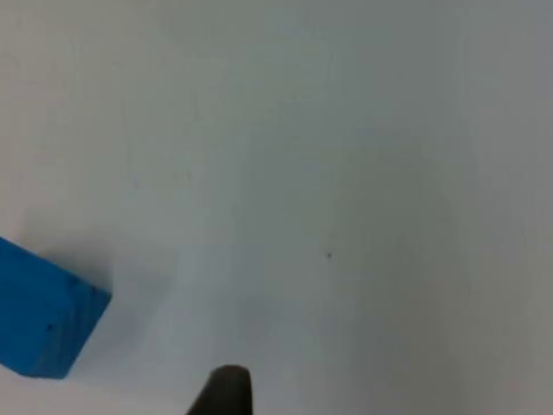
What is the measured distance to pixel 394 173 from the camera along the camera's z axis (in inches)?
14.81

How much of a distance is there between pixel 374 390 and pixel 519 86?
18.5 centimetres

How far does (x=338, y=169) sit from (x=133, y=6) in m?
0.16

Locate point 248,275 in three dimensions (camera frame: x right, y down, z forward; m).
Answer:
(-0.015, 0.036, 0.363)

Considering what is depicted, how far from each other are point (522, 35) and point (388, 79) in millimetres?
80

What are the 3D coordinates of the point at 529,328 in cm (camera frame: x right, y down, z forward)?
(12.7, 6.1, 34.8)

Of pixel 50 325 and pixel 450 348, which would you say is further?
pixel 450 348

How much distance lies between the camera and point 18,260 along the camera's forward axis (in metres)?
0.32

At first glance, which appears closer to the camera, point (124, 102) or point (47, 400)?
point (47, 400)

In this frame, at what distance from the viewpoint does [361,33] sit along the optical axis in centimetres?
40.3

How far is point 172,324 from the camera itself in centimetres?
35.8

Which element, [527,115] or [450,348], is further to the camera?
[527,115]

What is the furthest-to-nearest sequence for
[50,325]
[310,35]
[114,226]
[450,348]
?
[310,35] > [114,226] > [450,348] > [50,325]

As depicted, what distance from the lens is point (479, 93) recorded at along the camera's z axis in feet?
1.27

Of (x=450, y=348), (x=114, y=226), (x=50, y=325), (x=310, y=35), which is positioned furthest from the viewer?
(x=310, y=35)

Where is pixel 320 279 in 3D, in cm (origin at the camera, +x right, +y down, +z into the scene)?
(2.3, 3.8, 36.1)

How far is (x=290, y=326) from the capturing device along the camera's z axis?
355 millimetres

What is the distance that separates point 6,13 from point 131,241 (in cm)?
16.3

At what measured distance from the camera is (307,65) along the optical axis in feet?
1.31

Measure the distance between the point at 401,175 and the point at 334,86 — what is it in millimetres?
64

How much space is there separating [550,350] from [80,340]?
0.768 feet

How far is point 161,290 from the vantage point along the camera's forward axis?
36.4cm

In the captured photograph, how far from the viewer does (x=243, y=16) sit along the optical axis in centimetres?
41.0
